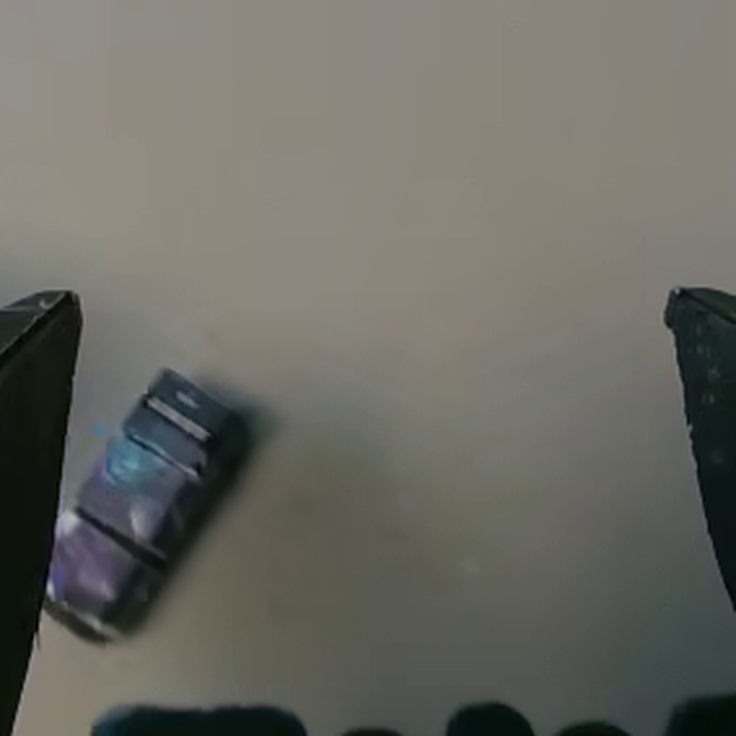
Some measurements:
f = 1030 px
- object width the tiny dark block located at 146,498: 0.02 metres
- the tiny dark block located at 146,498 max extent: 0.04 metres
